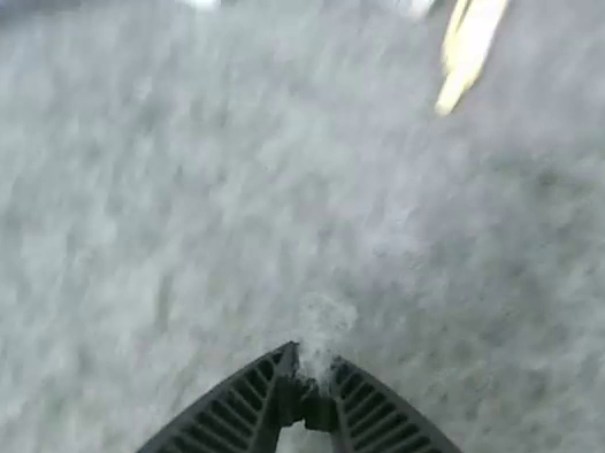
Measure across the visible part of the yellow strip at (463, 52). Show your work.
True size: about 1.4 cm
Endpoints: (442, 44), (484, 61)
Size in pixels = sqrt((484 - 442)^2 + (61 - 44)^2) = 45 px
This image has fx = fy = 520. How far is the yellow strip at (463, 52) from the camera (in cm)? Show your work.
Depth = focal length * true size / size in pixels = 520 * 1.4 / 45 = 16.2 cm
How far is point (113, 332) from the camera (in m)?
0.136
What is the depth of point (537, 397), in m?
0.144
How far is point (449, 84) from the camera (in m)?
0.158
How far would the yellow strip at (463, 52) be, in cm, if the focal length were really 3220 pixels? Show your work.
Depth = focal length * true size / size in pixels = 3220 * 1.4 / 45 = 100.2 cm
